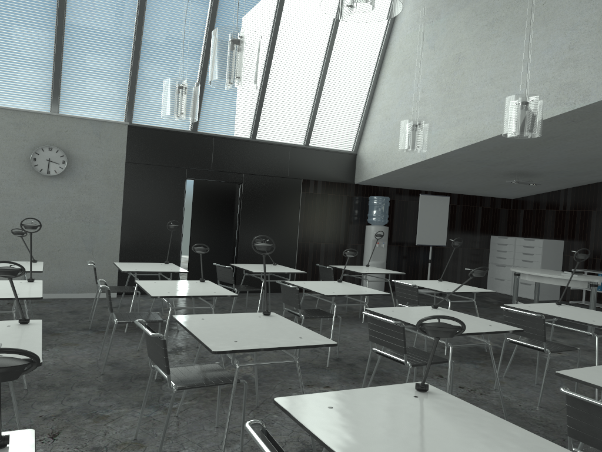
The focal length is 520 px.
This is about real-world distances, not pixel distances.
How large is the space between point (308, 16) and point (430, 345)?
5.39m

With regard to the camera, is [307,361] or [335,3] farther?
[307,361]

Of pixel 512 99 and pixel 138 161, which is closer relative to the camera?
pixel 512 99

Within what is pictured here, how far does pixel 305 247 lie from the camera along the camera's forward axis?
9.11 m

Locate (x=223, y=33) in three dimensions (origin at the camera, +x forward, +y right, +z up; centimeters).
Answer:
(365, -54, 135)

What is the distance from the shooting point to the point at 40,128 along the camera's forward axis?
704 cm

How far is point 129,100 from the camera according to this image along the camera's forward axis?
25.0 ft

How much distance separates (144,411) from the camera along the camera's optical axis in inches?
135

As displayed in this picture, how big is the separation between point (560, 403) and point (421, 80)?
5361 mm

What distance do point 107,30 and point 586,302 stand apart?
910 centimetres

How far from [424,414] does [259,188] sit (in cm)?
706

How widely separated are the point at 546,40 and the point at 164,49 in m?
5.07

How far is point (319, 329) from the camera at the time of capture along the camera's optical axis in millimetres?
6227

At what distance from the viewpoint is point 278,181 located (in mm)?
8843

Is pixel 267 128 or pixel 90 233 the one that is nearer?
pixel 90 233

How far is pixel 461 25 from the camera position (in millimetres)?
7336

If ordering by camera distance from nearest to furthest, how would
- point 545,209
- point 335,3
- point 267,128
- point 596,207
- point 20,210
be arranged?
point 335,3 < point 20,210 < point 267,128 < point 596,207 < point 545,209

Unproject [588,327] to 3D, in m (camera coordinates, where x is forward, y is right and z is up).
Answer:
(6.81, 3.76, -1.32)

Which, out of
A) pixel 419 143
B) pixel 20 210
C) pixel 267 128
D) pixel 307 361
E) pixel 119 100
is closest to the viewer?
pixel 307 361

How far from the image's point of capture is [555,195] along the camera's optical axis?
10357 mm

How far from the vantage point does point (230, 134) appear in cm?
847

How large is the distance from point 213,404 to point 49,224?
4.67m

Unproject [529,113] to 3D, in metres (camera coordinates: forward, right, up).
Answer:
(4.93, 2.17, 1.06)
